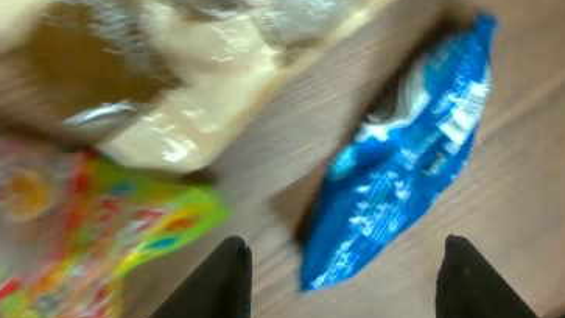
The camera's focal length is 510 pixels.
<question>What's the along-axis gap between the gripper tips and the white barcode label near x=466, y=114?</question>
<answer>160 millimeters.</answer>
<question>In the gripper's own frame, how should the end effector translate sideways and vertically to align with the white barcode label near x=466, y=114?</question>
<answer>67 millimeters right, 57 millimeters down.</answer>
